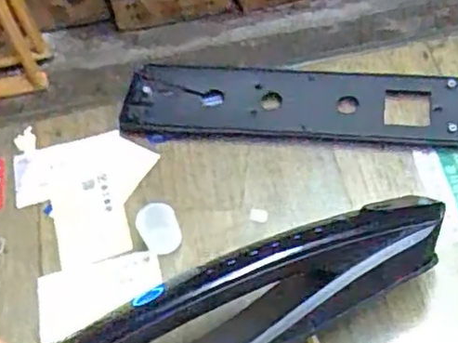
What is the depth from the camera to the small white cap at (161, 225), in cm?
49.2
